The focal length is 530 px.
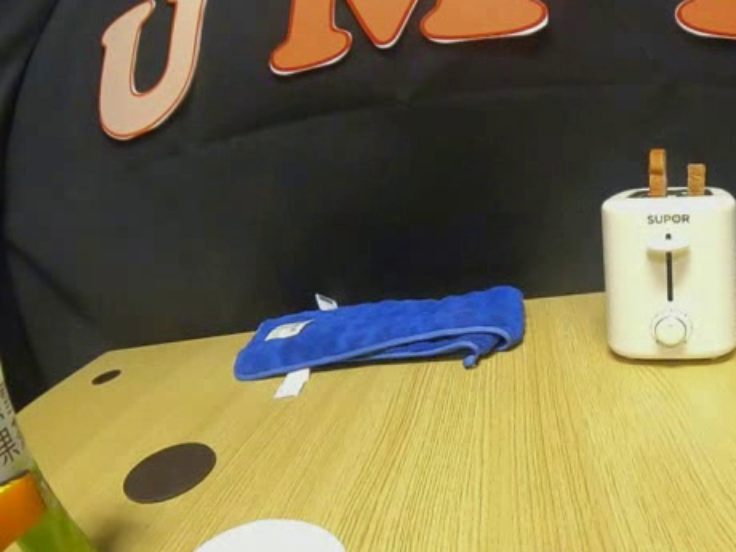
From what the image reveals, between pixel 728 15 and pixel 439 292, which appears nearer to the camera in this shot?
pixel 728 15

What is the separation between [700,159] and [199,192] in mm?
740

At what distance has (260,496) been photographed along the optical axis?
0.341 metres

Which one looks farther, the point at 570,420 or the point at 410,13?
the point at 410,13

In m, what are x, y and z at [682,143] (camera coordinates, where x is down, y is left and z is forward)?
(-0.215, -0.389, 0.568)

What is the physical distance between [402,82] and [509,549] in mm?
625

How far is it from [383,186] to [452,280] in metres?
0.183

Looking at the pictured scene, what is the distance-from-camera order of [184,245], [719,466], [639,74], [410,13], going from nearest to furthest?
[719,466] → [639,74] → [410,13] → [184,245]

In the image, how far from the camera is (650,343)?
0.412 m

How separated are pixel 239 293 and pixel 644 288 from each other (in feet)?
2.063

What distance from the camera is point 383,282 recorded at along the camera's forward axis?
76.4cm

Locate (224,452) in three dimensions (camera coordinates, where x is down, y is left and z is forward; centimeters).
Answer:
(16.3, 14.3, 43.0)

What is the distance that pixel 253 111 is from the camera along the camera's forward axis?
2.366 feet

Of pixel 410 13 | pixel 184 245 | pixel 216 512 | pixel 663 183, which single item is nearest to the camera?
pixel 216 512

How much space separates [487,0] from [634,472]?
0.640 m

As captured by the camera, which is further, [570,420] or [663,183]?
[663,183]

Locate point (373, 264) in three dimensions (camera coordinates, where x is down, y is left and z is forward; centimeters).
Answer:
(-1.8, -0.8, 75.8)

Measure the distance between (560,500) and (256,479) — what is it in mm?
233

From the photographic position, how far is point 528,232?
2.232ft

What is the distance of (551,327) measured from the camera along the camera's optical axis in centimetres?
58.8

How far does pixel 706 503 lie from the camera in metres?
0.207

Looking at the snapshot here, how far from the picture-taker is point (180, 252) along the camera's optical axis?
836 mm

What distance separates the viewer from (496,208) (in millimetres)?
680
